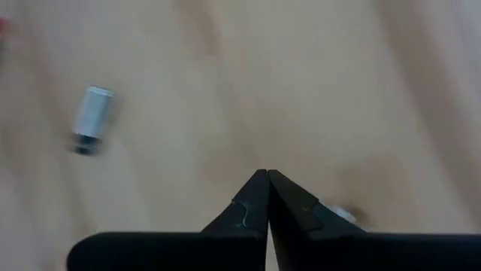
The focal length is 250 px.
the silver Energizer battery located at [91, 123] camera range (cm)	17.8
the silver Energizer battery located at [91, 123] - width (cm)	2.3
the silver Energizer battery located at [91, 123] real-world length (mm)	51
